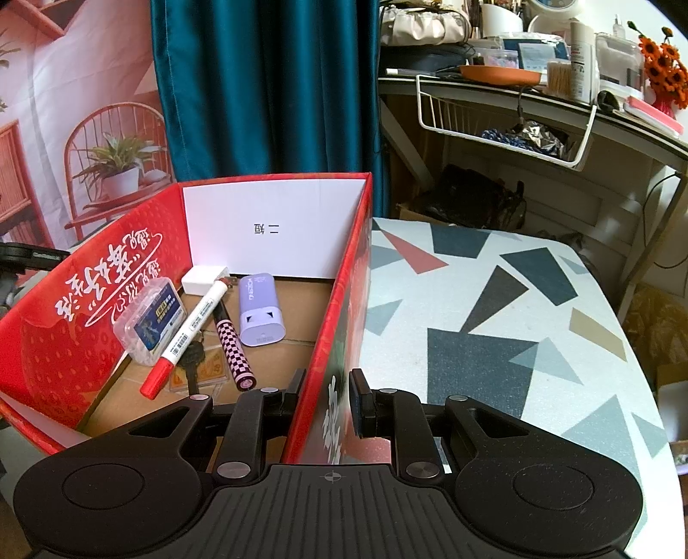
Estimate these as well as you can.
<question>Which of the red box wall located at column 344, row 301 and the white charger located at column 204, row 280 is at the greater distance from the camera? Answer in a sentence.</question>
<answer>My answer is the white charger.</answer>
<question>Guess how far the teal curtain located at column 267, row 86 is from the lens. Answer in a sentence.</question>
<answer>The depth is 48.2 cm.</answer>
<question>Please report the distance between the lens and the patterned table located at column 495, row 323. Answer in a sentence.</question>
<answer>That's 30.6 cm.</answer>
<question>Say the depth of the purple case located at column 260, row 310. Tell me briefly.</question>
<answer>Depth: 29.8 cm.</answer>
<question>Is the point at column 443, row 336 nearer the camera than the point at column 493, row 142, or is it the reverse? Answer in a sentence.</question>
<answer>It's the point at column 443, row 336.</answer>
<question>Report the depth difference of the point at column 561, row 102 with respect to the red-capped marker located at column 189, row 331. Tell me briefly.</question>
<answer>By about 5.2 cm.</answer>
